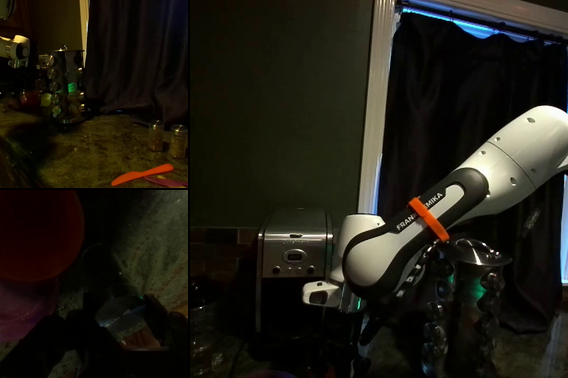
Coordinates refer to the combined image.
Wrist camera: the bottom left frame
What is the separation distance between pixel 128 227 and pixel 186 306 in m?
1.58

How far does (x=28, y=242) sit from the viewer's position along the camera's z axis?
13.5 centimetres

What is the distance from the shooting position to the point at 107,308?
145mm

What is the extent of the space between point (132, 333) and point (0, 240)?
27.1 centimetres

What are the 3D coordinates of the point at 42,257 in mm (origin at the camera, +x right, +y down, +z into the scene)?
(-38, -19, 137)

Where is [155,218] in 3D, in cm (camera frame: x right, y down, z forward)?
(7.0, -7.5, 22.4)

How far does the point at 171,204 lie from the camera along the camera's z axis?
0.22 m

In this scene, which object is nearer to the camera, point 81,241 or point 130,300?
point 81,241

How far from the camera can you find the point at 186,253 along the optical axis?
0.25 metres

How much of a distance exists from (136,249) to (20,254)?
15.4 centimetres

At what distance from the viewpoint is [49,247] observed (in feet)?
0.45

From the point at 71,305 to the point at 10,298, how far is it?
0.288 ft

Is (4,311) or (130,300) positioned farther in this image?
(4,311)

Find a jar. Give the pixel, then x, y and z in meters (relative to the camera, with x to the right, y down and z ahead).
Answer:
[119,314], at (0.020, 0.024, 0.153)

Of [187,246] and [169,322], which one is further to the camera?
[187,246]

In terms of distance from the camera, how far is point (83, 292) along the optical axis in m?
0.28

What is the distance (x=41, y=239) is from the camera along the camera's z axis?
0.14 metres

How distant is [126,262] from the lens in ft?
0.83
